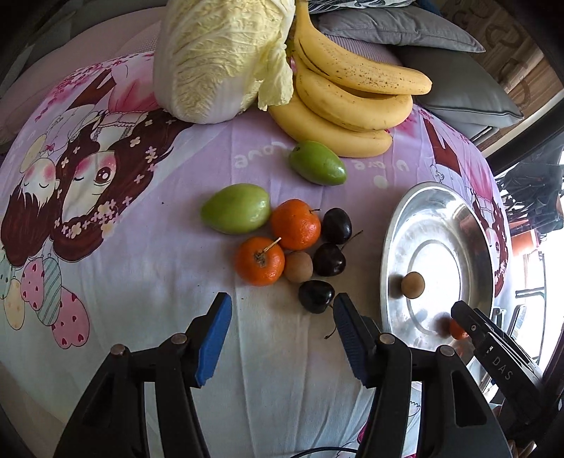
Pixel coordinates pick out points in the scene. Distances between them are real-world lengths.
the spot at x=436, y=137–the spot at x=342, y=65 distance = 27.4cm.
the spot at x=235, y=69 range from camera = 11.7cm.
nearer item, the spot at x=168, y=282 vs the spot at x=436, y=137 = The spot at x=168, y=282.
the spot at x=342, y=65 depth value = 13.8cm.
